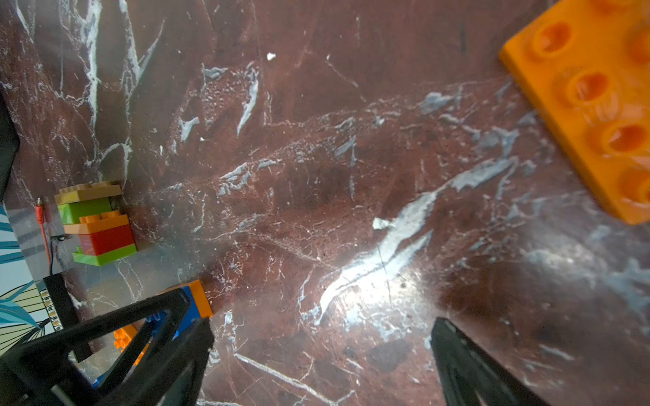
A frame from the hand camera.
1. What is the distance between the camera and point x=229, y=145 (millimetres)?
150 mm
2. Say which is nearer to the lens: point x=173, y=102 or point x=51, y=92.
point x=173, y=102
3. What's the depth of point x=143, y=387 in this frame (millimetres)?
62 mm
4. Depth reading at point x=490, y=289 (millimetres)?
96 mm
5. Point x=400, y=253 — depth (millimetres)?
111 mm
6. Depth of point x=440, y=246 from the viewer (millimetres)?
102 mm
